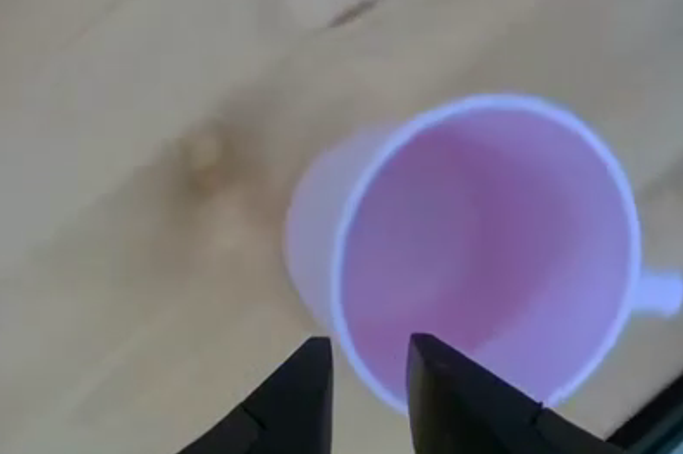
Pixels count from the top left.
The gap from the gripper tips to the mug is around 13 cm.
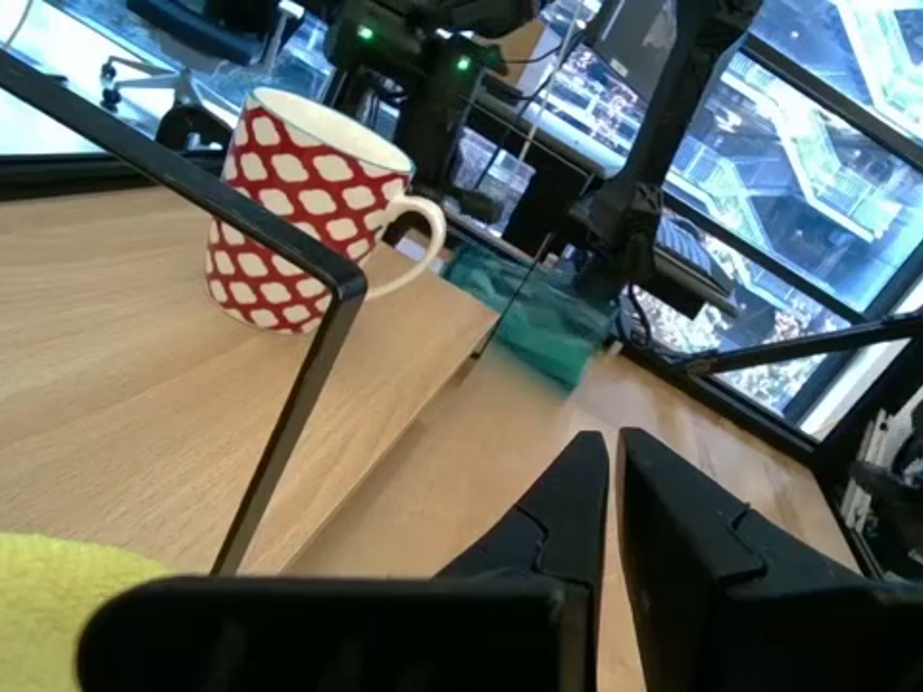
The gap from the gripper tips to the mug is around 22 cm.
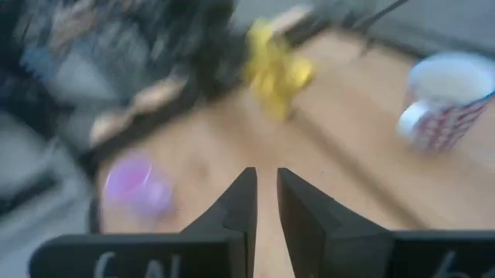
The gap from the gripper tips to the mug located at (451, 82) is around 31 cm.
